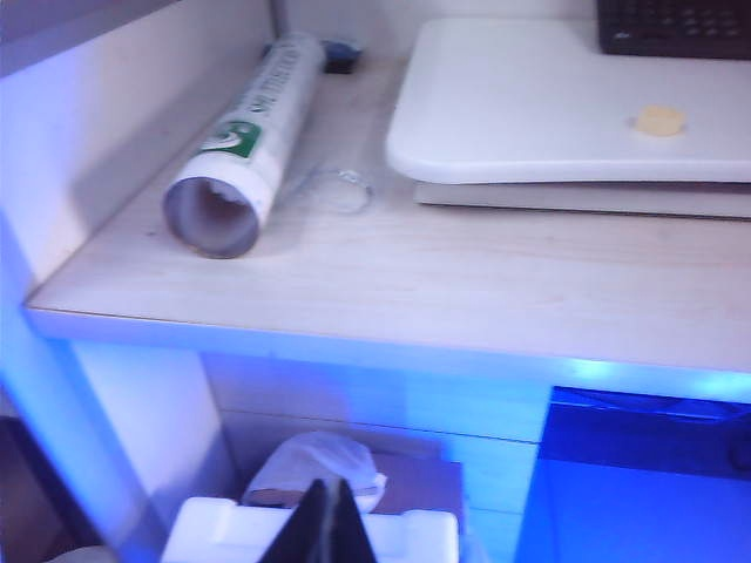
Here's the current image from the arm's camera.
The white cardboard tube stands 7 cm high.
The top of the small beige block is 7 cm above the shelf.
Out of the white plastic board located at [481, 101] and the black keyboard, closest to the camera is the white plastic board.
